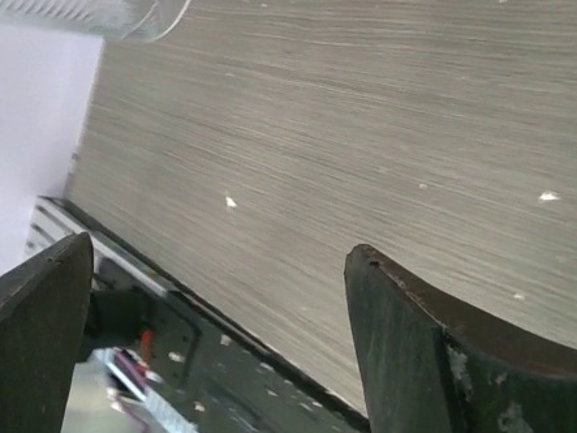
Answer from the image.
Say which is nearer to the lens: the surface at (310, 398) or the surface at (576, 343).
surface at (576, 343)
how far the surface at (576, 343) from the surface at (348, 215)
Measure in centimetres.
17.4
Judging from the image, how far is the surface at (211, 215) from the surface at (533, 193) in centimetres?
29.7
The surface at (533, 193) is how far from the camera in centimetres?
35.9
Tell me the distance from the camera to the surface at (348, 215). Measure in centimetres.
44.7
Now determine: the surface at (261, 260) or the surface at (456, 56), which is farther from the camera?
surface at (261, 260)
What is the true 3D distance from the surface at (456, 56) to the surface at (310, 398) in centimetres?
28.1
